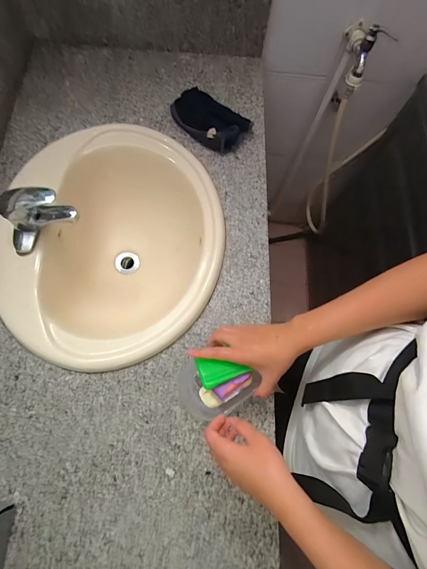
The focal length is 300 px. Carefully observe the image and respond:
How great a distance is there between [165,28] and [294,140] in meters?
0.526

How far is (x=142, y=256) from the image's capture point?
0.756m

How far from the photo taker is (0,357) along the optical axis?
20.37 inches

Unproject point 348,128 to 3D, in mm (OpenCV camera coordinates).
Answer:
(459, -531, 1040)

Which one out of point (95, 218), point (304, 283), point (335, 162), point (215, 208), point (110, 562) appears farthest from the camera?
point (304, 283)

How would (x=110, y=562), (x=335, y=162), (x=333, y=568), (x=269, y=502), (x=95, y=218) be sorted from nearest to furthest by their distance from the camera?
(x=333, y=568)
(x=269, y=502)
(x=110, y=562)
(x=95, y=218)
(x=335, y=162)

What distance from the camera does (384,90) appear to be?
90.6cm

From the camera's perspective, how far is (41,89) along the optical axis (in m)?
0.735

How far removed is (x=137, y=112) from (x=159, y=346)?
565mm

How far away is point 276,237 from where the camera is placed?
1.511 m

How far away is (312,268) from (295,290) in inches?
5.10

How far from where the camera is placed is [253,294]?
0.585 meters

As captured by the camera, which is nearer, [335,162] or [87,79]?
[87,79]

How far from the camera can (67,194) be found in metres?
0.688

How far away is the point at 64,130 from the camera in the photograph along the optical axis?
27.44 inches

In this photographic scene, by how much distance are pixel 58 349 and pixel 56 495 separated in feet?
0.749

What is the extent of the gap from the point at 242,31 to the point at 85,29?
1.278 ft

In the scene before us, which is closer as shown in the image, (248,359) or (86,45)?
(248,359)

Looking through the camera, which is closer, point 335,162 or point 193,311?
point 193,311

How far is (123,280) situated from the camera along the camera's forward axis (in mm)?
717

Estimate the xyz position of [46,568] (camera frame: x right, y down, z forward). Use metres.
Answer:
(-0.247, 0.422, 0.422)

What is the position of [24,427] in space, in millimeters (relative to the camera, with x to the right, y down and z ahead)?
(-315, 240, 483)

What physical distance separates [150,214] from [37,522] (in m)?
0.627
